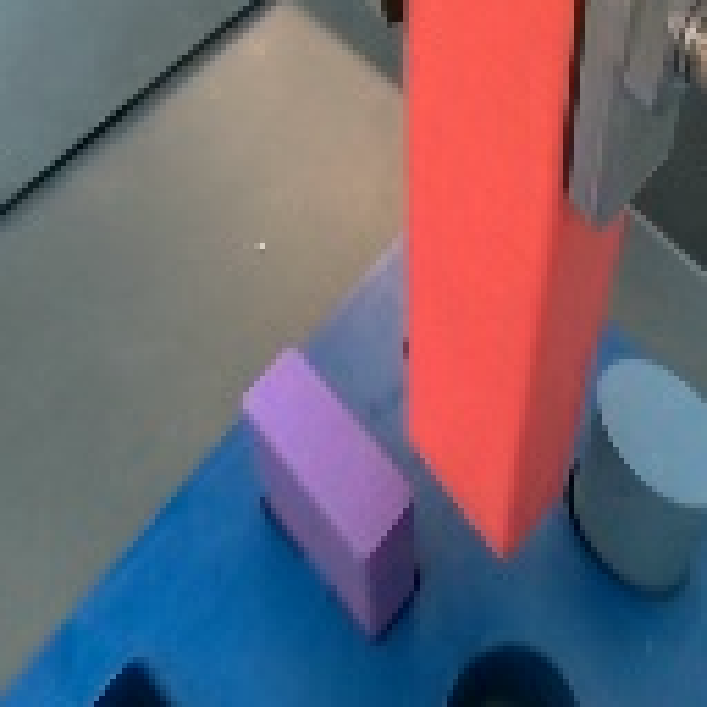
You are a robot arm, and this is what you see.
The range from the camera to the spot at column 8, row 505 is 0.363 m.
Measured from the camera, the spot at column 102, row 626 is 0.288 m away.
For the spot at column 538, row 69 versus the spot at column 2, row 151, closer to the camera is the spot at column 538, row 69.
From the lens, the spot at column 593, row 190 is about 0.126 m away.
